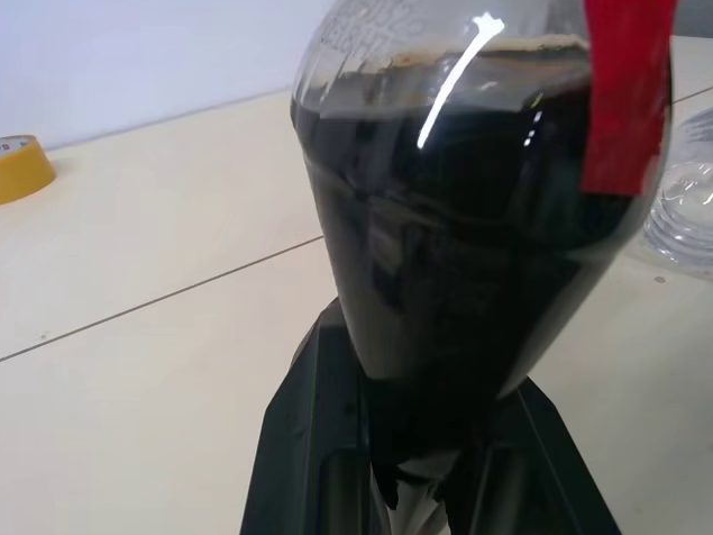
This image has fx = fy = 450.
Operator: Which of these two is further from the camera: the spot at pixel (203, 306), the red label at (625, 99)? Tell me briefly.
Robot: That would be the spot at pixel (203, 306).
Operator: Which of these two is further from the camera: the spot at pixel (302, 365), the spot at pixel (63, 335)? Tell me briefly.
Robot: That would be the spot at pixel (63, 335).
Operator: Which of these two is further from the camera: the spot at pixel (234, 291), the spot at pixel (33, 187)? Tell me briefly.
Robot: That would be the spot at pixel (33, 187).
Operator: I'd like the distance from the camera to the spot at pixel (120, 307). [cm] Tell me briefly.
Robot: About 25.4 cm from the camera.
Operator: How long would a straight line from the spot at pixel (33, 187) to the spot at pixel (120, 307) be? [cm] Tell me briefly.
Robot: approx 25.8 cm
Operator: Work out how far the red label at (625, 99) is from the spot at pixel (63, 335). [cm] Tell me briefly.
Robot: Roughly 27.5 cm in a straight line.
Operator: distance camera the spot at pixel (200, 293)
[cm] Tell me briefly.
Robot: About 25.5 cm.
